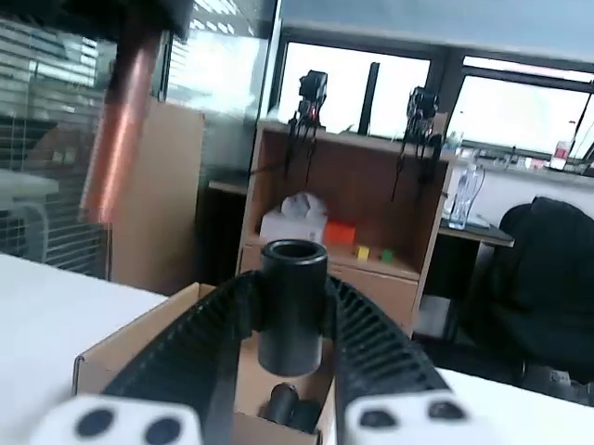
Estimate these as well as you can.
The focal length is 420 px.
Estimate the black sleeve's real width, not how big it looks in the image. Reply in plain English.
Something like 18mm.

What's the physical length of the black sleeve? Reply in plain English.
That's around 44mm.

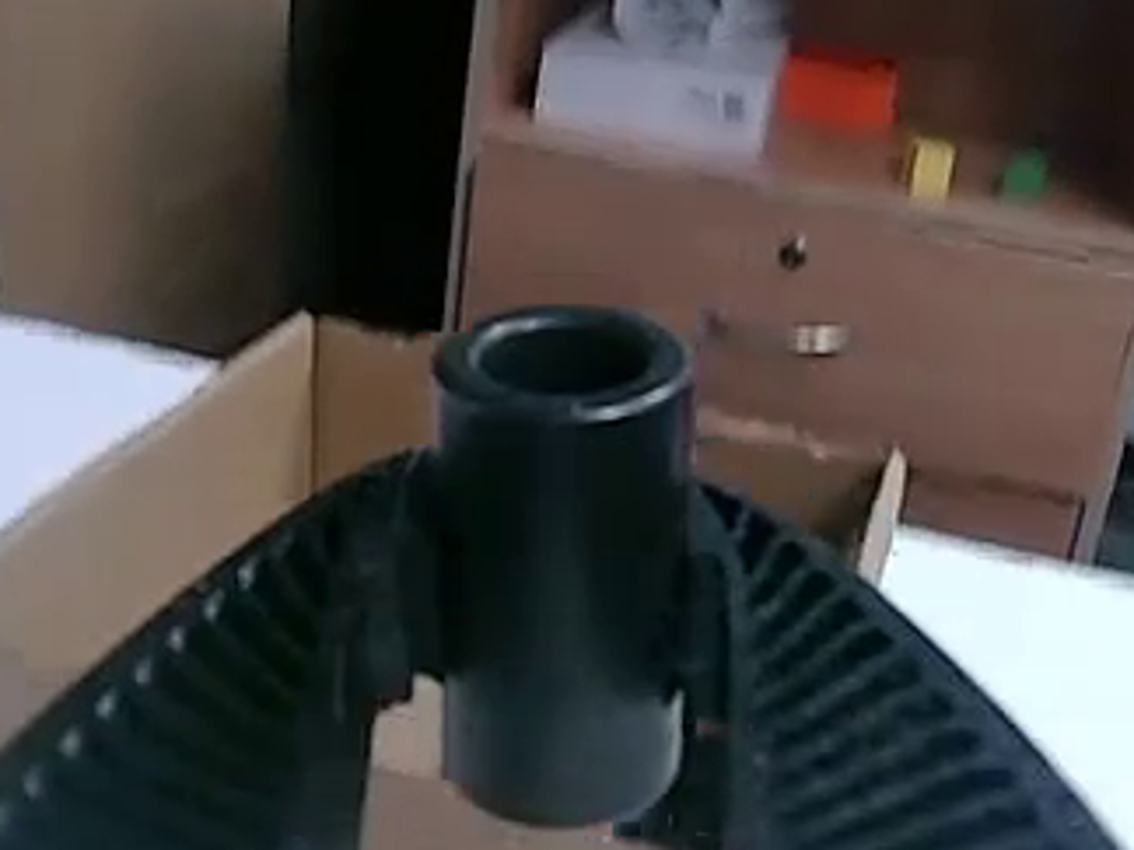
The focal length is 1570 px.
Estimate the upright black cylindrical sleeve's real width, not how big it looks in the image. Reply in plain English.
Something like 20mm.

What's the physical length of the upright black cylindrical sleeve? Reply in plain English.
That's around 45mm.

